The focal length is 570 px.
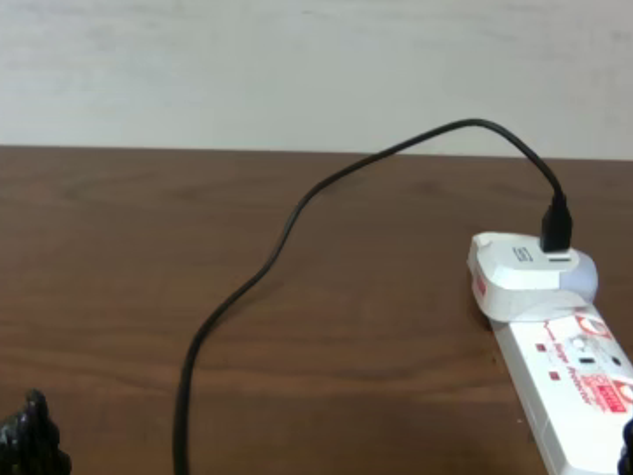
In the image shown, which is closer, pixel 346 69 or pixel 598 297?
pixel 598 297

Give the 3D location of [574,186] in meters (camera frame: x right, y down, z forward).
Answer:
(0.255, -0.050, 0.553)

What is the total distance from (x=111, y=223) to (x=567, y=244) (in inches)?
14.14

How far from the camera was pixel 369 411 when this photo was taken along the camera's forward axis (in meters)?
0.311

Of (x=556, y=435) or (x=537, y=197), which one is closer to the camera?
(x=556, y=435)

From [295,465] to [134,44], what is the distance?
0.451 metres

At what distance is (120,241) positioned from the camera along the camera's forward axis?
0.466 meters

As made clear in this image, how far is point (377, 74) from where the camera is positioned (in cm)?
57.7

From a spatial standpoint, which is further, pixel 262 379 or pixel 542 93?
pixel 542 93

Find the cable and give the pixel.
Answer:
(237, 297)

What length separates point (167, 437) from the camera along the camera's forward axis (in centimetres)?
29.7

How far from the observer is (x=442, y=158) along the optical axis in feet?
2.003

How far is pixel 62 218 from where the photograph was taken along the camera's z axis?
0.498 meters

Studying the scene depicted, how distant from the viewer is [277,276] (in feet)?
1.385

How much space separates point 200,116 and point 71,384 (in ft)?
1.140

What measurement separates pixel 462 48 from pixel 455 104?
0.186ft

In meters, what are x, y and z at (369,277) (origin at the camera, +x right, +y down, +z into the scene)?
(0.039, 0.030, 0.422)

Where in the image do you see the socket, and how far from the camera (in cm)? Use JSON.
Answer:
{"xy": [577, 384], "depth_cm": 29.2}

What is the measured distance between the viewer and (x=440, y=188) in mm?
547
